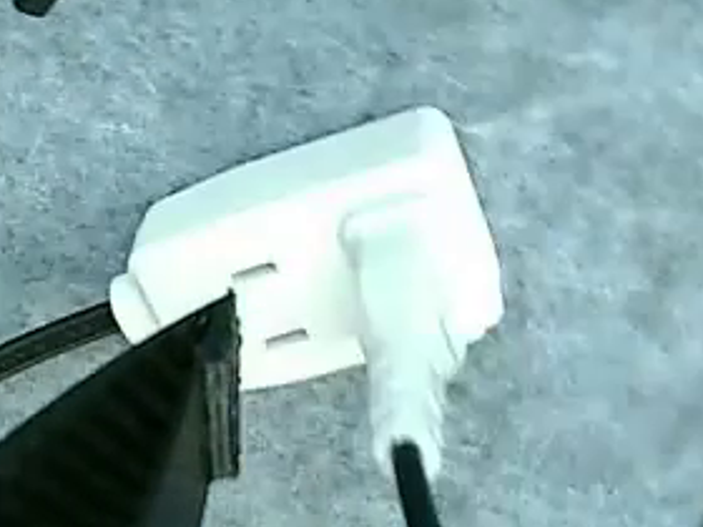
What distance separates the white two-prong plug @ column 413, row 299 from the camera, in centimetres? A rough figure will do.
Approx. 15 centimetres.
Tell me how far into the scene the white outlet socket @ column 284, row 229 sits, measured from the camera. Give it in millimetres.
Approx. 162 millimetres.
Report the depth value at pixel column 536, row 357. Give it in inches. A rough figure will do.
Approx. 8 inches.
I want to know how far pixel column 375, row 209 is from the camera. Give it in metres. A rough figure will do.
Approx. 0.16 metres.
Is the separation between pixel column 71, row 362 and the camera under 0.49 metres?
Yes.
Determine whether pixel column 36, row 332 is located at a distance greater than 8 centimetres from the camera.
Yes.
